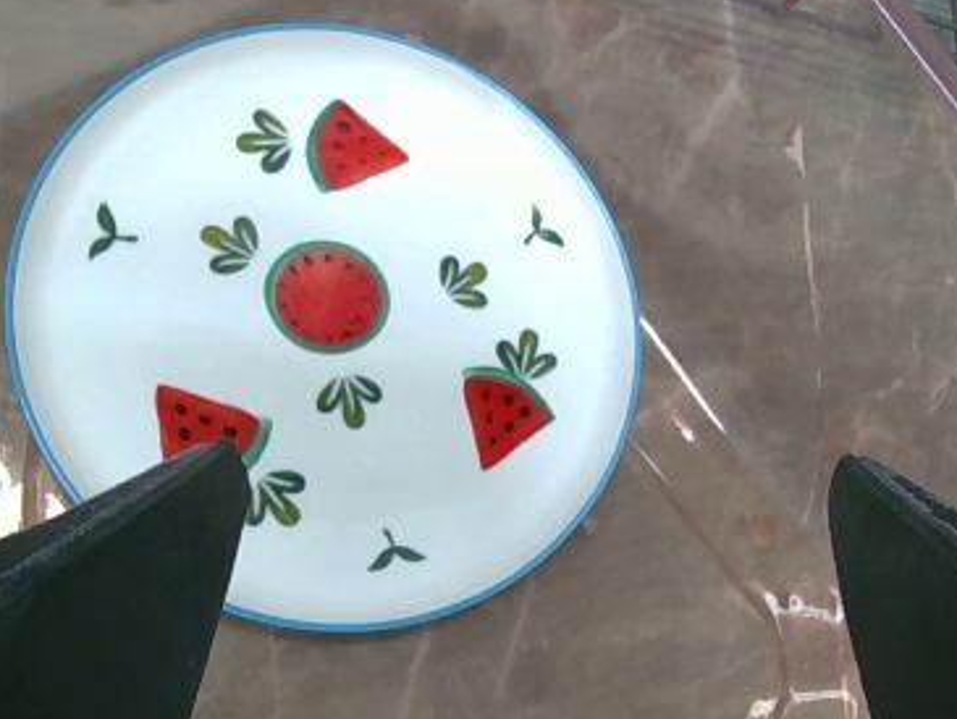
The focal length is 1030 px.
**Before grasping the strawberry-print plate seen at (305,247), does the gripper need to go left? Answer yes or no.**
Yes.

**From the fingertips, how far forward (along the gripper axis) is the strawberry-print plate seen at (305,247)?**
About 16.7 cm.

